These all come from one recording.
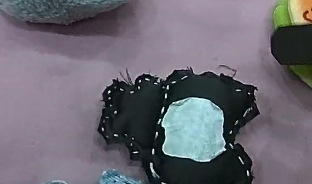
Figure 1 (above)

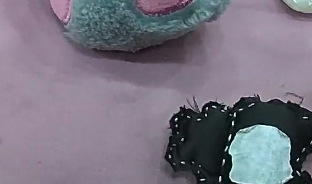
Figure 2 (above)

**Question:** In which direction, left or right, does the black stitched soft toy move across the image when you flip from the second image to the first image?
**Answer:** Left.

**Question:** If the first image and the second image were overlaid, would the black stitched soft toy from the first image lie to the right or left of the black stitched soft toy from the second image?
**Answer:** Left.

